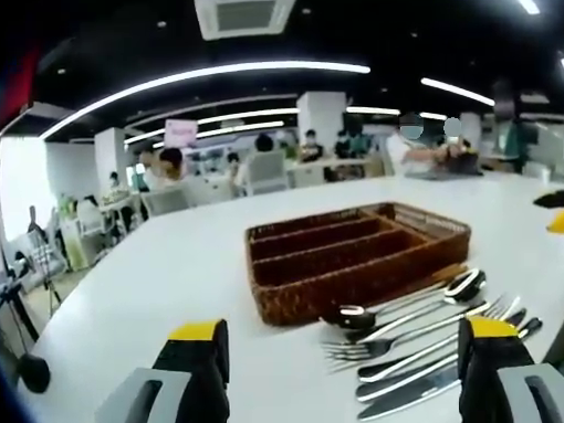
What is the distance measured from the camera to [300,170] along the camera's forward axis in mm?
2903

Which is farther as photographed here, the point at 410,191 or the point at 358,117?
the point at 358,117

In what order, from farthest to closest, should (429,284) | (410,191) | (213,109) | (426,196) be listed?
(213,109)
(410,191)
(426,196)
(429,284)

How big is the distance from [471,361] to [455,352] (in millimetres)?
146

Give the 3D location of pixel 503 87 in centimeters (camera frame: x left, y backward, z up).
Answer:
(-157.7, -96.2, 100.0)

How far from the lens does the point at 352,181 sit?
1.220m

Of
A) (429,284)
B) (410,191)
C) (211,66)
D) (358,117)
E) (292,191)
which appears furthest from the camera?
(358,117)

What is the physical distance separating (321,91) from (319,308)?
174.29 inches

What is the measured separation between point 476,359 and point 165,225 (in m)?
0.984

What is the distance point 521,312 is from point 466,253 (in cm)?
15.7

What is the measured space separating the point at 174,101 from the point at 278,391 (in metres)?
5.137

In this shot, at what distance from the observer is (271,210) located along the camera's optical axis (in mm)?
820

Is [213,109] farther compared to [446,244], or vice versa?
[213,109]

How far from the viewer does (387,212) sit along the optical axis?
1.699ft

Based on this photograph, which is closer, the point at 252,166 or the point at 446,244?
the point at 446,244

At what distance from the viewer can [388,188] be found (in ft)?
3.074

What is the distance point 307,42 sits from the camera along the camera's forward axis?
2.765 meters

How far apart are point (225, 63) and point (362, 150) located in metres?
2.697

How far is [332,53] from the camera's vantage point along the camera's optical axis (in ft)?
9.974

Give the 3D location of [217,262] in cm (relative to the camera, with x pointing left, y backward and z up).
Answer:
(13.3, -45.2, -9.9)

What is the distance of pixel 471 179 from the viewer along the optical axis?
38.20 inches

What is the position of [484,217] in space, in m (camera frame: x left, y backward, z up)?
(-0.517, -0.437, -0.008)

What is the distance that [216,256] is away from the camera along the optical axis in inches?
18.89
